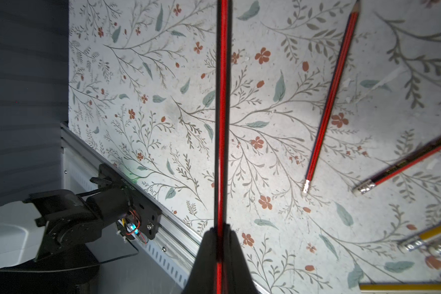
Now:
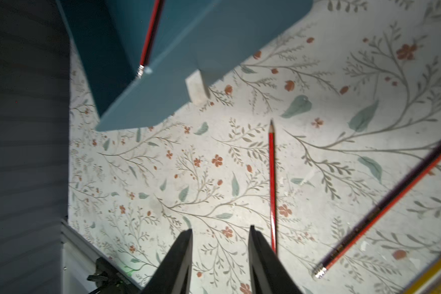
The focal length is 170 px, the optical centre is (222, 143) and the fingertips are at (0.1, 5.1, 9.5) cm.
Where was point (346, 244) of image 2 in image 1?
[411, 160]
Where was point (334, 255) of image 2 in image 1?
[390, 171]
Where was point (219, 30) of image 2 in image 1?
out of view
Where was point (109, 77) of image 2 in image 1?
out of view
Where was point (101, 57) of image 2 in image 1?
out of view
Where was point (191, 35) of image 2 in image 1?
out of view
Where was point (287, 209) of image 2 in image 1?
[343, 119]
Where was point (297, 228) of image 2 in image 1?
[349, 141]
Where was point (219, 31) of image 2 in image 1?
out of view
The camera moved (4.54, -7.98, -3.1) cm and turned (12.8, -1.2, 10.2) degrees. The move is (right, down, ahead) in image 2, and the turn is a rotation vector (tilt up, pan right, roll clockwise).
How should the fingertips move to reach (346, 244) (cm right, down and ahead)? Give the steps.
Same point in image 1: (411, 160)
Lens distortion: small
With the camera's turn undone = (411, 160) rotated by (-12.8, 1.2, -10.2) degrees = (428, 164)
Disparity in x = 428 − 346 = 82 px
Pixels from centre = 428 − 222 = 206 px
Depth = (focal length × move right − pixels from centre × move ahead) ÷ disparity = (170 × 4.54 − 206 × (-3.1)) ÷ 82 = (771.8 − (-638.6)) ÷ 82 = 1410.4 ÷ 82 = 17.2 cm
Right of the camera ≈ 12.7 cm
Down from the camera ≈ 9.6 cm
Offset = (right, down, depth) − fingertips = (12.7, 9.6, 17.2) − (0.1, 5.1, 9.5) = (12.6, 4.5, 7.7) cm
Would closing now pinch that exact spot? no
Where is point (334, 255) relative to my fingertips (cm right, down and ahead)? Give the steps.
Same point in image 1: (390, 171)
Lens distortion: small
With the camera's turn undone = (390, 171) rotated by (-12.8, 1.2, -10.2) degrees = (411, 179)
Disparity in x = 411 − 334 = 77 px
Pixels from centre = 411 − 222 = 189 px
Depth = (focal length × move right − pixels from centre × move ahead) ÷ disparity = (170 × 4.54 − 189 × (-3.1)) ÷ 77 = (771.8 − (-585.9)) ÷ 77 = 1357.7 ÷ 77 = 17.6 cm
Right of the camera ≈ 11.7 cm
Down from the camera ≈ 10.9 cm
Offset = (right, down, depth) − fingertips = (11.7, 10.9, 17.6) − (0.1, 5.1, 9.5) = (11.6, 5.8, 8.1) cm
Would closing now pinch that exact spot? no
